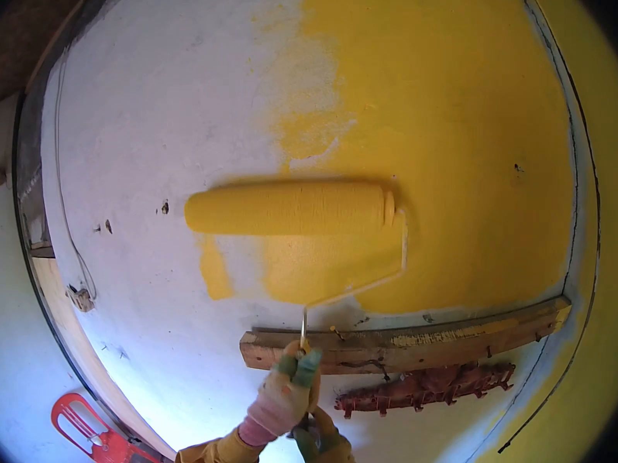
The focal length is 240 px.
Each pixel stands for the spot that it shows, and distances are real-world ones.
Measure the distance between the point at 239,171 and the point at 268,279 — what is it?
15.2cm

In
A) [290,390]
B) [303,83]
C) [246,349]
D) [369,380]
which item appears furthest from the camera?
[369,380]

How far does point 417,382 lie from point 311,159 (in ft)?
1.276

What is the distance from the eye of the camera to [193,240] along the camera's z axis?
1.091 ft

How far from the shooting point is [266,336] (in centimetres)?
33.2

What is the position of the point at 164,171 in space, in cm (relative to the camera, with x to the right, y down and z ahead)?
(-22.1, -9.2, 30.9)

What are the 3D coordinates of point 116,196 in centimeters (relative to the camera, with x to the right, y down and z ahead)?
(-36.5, -6.7, 34.1)

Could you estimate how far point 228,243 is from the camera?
1.052ft

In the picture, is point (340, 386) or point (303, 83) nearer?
point (303, 83)

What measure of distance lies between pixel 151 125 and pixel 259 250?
10.63 inches

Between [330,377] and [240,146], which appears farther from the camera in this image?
[330,377]

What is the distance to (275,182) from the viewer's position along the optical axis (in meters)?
0.266

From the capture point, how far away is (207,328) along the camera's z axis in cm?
38.0

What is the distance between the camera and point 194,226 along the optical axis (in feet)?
0.860

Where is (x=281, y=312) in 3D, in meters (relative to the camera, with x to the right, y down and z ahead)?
(-0.040, 0.119, 0.337)

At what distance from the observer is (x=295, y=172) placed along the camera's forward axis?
0.278 m

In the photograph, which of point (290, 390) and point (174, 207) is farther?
point (174, 207)

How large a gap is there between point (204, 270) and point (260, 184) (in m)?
0.174

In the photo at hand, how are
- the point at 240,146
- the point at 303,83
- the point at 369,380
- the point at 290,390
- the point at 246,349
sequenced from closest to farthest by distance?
the point at 290,390
the point at 303,83
the point at 240,146
the point at 246,349
the point at 369,380

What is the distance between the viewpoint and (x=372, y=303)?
30.6 cm

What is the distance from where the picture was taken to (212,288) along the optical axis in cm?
34.8

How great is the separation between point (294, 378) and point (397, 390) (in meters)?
0.238

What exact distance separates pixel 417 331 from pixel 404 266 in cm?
12.9
